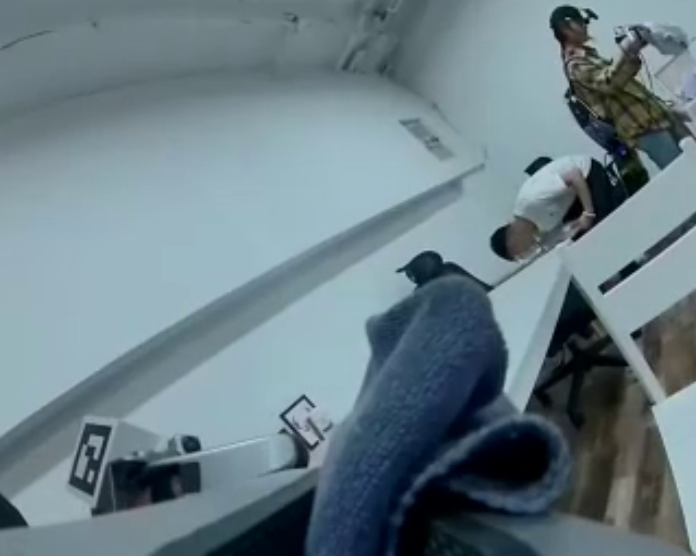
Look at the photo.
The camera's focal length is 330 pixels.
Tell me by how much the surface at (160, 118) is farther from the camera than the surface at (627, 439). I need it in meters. Roughly 0.74 m.
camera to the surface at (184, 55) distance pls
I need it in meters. The depth is 1.83 m.
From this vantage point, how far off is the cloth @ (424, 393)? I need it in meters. Roughly 0.07 m from the viewpoint.
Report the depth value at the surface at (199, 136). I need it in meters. Its depth is about 1.72 m.
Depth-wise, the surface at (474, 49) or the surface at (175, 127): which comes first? The surface at (175, 127) sits closer.
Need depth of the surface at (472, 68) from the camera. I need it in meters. Its depth is about 2.97 m.
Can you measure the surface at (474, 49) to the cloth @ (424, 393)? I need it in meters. That's roughly 3.83 m.
